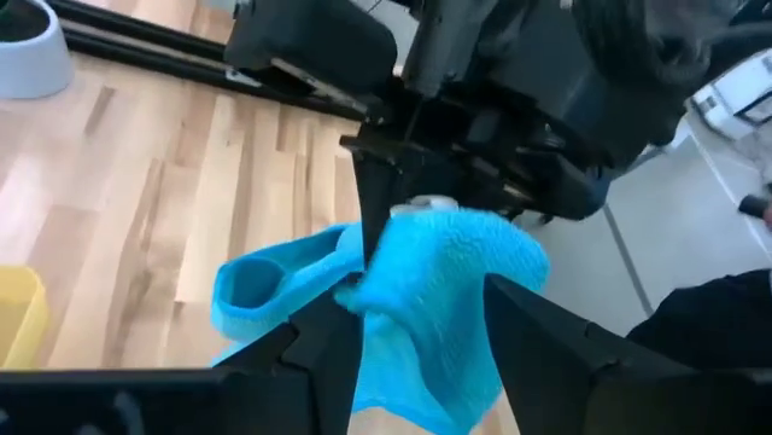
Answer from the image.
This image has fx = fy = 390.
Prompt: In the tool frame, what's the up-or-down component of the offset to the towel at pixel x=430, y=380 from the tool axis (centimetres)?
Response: Down: 2.0 cm.

